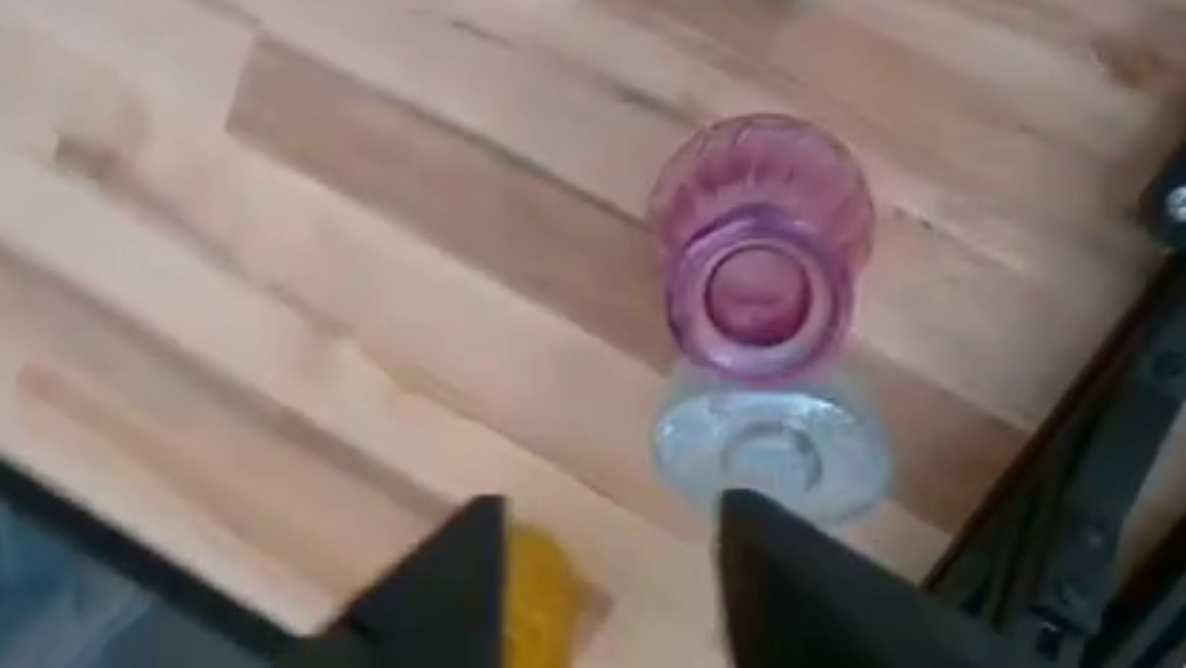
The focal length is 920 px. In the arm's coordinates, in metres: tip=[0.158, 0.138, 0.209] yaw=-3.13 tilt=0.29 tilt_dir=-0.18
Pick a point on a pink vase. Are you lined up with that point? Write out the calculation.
Pink vase: pixel (766, 228)
Going straight down, the gripper lands at: (705, 321)
Offset right in the image ≈ 0.011 m
Offset up in the image ≈ 0.020 m
Image right, in the arm's axes = (cos(yaw), sin(yaw)) = (cos(-3.13), sin(-3.13)) = (-1.000, -0.012)
Image up, in the arm's axes = (-sin(yaw), cos(yaw)) = (0.012, -1.000)
Move = offset right * image right + offset up * image up = 0.011 * (-1.000, -0.012) + 0.020 * (0.012, -1.000) = (-0.011, -0.020) m
New position = tip + move = (0.158, 0.138) + (-0.011, -0.020) = (0.147, 0.118) m
Length of the move = sqrt((-0.011)^2 + (-0.020)^2) = 0.023 m
Lined up (within 0.02 m)? 0.023 >= 0.02, so no
